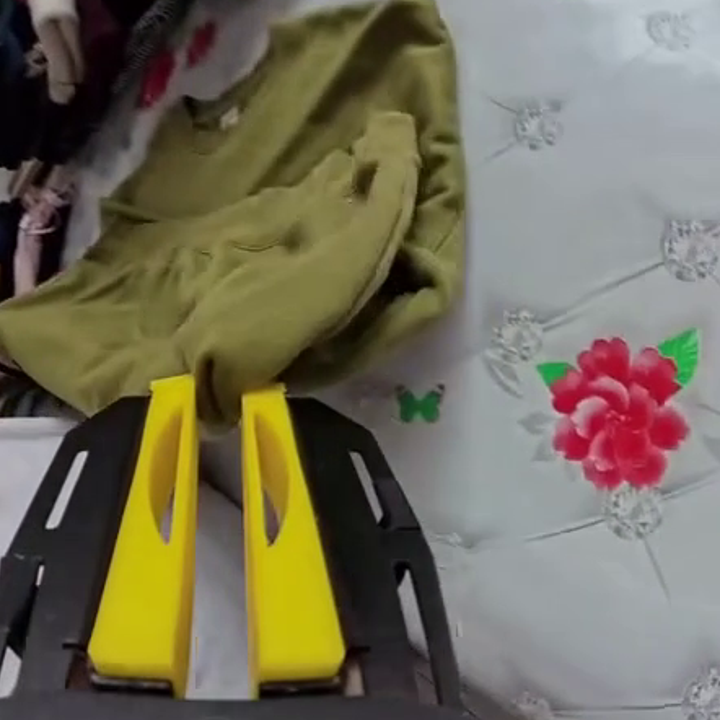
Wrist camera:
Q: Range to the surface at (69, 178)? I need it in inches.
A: 34.7 inches
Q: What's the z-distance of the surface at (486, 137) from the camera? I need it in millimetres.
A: 285 millimetres
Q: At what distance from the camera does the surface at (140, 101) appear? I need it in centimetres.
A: 66.2 centimetres
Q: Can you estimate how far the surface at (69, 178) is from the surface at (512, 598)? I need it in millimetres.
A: 1145 millimetres
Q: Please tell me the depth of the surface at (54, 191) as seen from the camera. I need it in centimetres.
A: 83.2 centimetres
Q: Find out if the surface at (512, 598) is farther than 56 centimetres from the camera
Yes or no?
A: no
